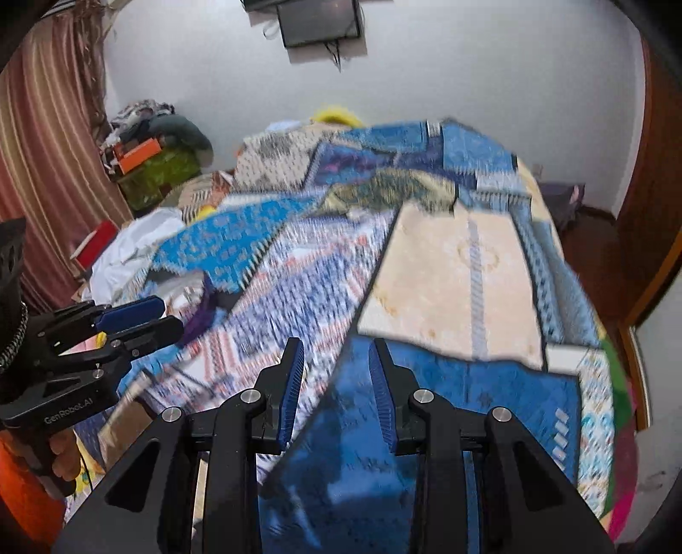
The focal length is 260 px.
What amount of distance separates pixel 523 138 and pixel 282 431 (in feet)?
5.66

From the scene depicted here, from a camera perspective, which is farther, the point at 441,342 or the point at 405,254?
the point at 405,254

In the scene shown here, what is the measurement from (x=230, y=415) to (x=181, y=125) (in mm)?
1799

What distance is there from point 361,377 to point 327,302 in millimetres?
75

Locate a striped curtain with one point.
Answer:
(46, 141)

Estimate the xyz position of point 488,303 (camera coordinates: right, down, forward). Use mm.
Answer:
(149, 20, 219)

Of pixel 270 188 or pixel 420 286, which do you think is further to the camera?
pixel 270 188

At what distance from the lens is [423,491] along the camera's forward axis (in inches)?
1.69

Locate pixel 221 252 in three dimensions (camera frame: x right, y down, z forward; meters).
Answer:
(-0.167, -0.044, 0.370)

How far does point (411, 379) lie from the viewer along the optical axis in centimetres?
8.8

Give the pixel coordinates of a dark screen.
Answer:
(320, 21)

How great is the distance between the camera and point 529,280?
224 mm

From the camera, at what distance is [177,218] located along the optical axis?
92.4 centimetres

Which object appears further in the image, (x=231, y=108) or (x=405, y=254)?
(x=231, y=108)

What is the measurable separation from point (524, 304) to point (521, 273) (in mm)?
44

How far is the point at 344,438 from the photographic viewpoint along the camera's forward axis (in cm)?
13.5

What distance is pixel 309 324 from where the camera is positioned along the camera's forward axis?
0.700 ft

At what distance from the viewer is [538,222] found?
0.31 meters

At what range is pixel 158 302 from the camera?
169 millimetres
